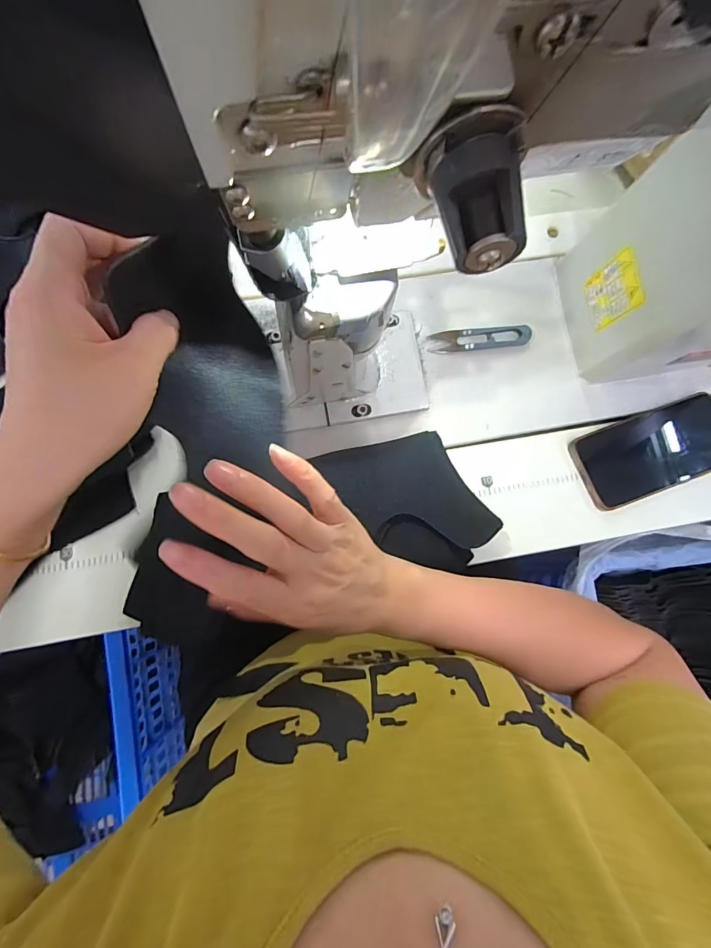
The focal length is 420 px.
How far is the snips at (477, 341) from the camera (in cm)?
41.7
